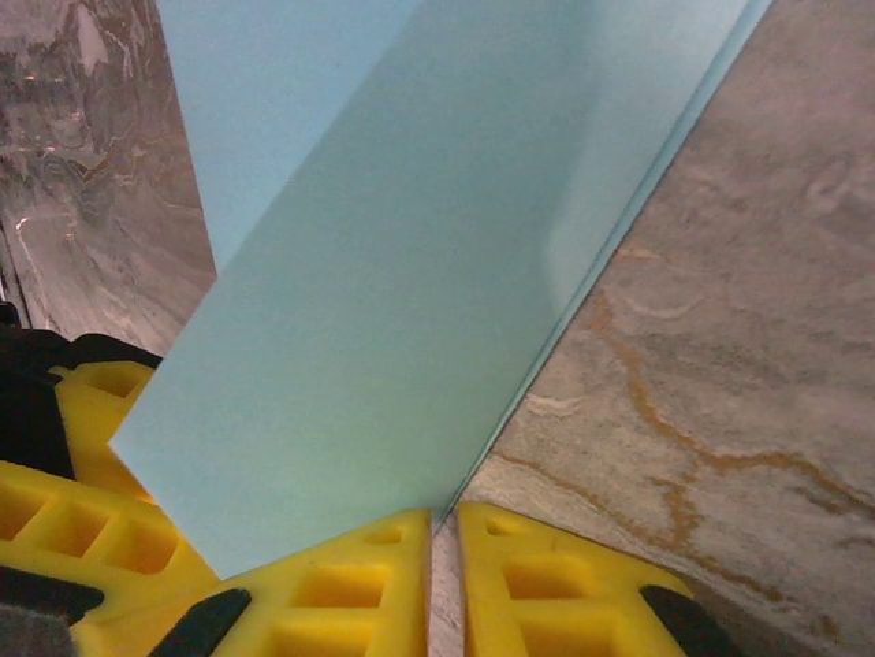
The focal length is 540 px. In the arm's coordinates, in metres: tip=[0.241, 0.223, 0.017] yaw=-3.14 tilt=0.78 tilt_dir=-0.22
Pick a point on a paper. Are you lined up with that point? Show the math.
Paper: at (350, 366)
Going straight down, the gripper lands at: (453, 526)
Error right in the picture ≈ -0.015 m
Error up in the picture ≈ 0.030 m
Picture right, in the arm's axes = (cos(yaw), sin(yaw)) = (cos(-3.14), sin(-3.14)) = (-1.000, -0.002)
Picture up, in the arm's axes = (-sin(yaw), cos(yaw)) = (0.002, -1.000)
Move = error right × picture right + error up × picture up = -0.015 × (-1.000, -0.002) + 0.030 × (0.002, -1.000) = (0.015, -0.030) m
Goal = tip + move = (0.241, 0.223) + (0.015, -0.030) = (0.256, 0.193) m
Length of the move = √(0.015² + (-0.030)²) = 0.034 m
Lined up (within 0.02 m)? 0.034 ≥ 0.02, so no
